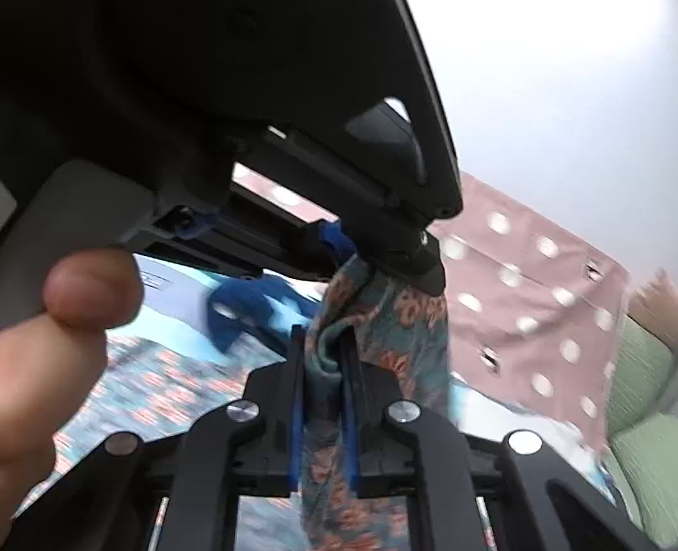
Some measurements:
How far from the camera would you say the spot at pixel (x=485, y=333) is? Measure in cm.
Answer:
The camera sees the spot at pixel (x=485, y=333) at a depth of 99.1 centimeters.
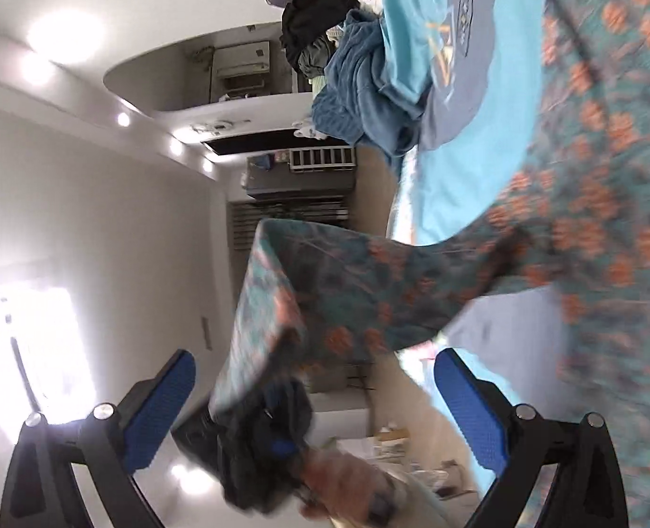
How far from the camera would you say the spot at pixel (x=84, y=170) is? Measure in cm.
Answer:
The camera sees the spot at pixel (x=84, y=170) at a depth of 170.8 centimeters.
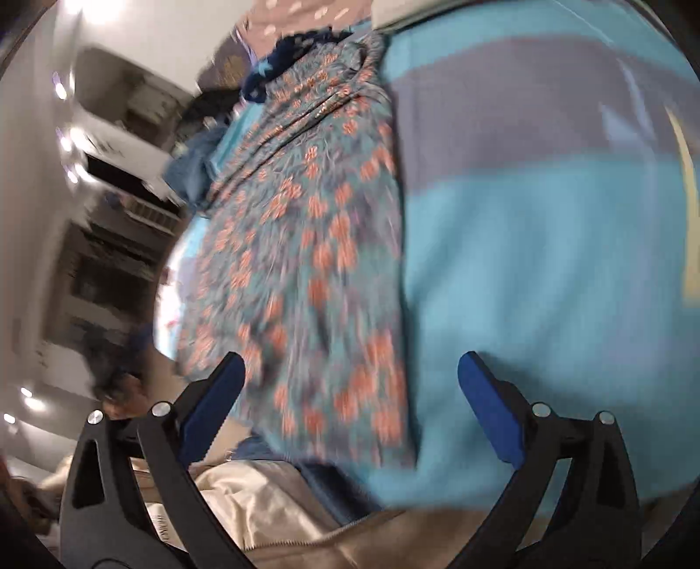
How far from the camera would you say the spot at pixel (x=258, y=57) is? Measure in cm.
Answer:
The camera sees the spot at pixel (x=258, y=57) at a depth of 95.3 centimeters.
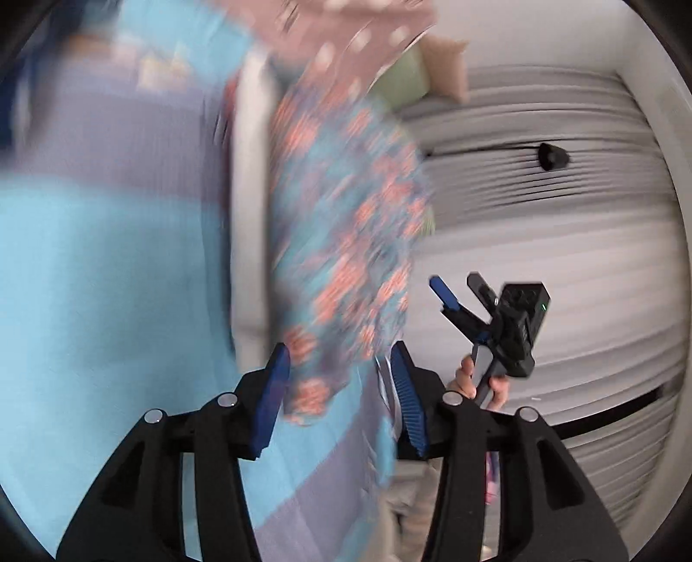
How far from the camera would you say the spot at pixel (x=456, y=157) is? Measure in cm.
Answer:
The camera sees the spot at pixel (x=456, y=157) at a depth of 116.3 centimeters.
